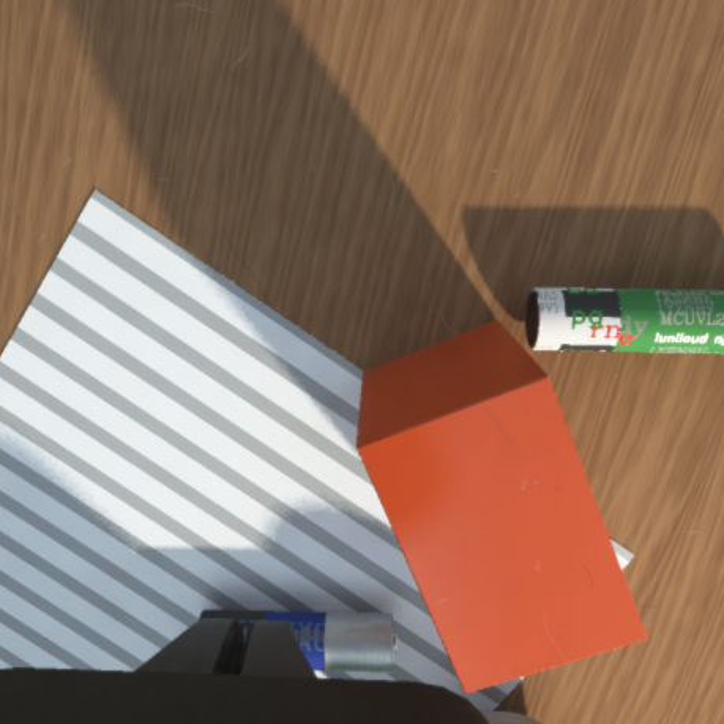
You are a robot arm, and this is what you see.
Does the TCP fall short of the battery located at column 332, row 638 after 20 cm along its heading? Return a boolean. false
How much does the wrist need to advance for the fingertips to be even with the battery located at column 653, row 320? 5.3 cm
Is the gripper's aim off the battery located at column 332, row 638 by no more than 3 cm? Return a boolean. false
